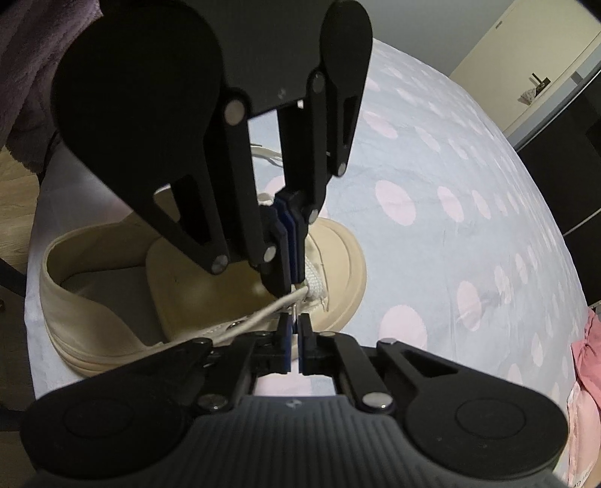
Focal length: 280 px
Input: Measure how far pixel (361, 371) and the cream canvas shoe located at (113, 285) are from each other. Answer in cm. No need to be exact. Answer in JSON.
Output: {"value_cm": 19}
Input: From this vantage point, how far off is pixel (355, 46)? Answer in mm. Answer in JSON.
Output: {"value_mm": 104}
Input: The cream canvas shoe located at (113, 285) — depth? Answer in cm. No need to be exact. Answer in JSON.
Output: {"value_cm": 18}
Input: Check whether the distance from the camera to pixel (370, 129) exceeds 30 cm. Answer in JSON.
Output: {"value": true}
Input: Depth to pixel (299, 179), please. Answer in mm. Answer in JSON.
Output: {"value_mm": 131}
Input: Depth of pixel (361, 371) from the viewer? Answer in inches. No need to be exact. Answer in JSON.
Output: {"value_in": 3}
